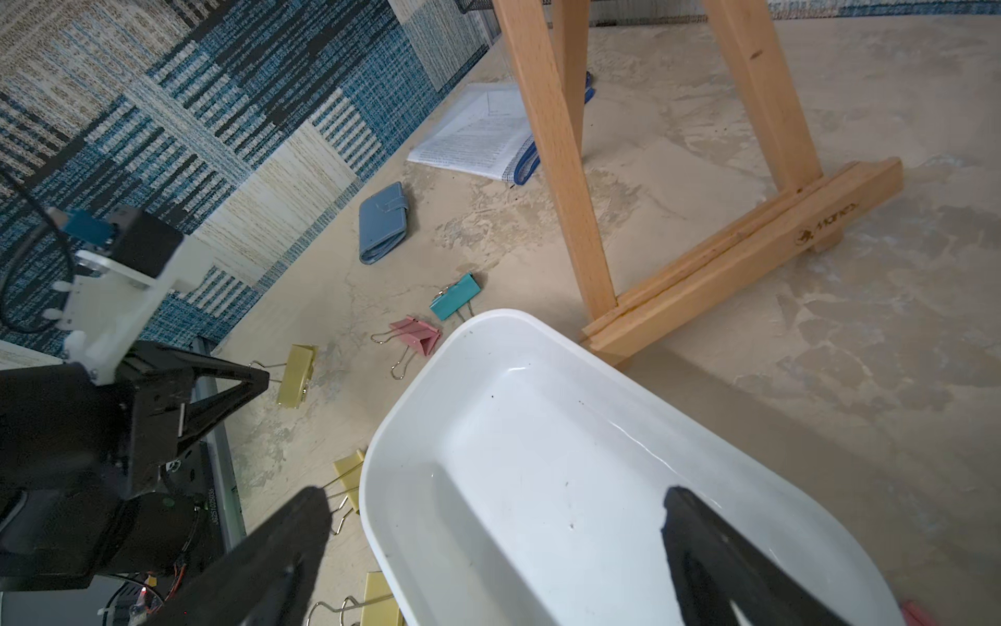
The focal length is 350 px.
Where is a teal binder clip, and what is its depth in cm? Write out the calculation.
Location: (456, 294)
Edge pixels: (437, 316), (480, 287)
Apparent span = √((480 − 437)² + (316 − 287)²) = 52 px
Real span ≈ 5.2 cm
Distance = focal length × real span / apparent span = 350 × 5.2 / 52 = 35.0 cm
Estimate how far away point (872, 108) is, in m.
0.269
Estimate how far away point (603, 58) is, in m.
0.454
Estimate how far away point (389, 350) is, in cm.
37.8
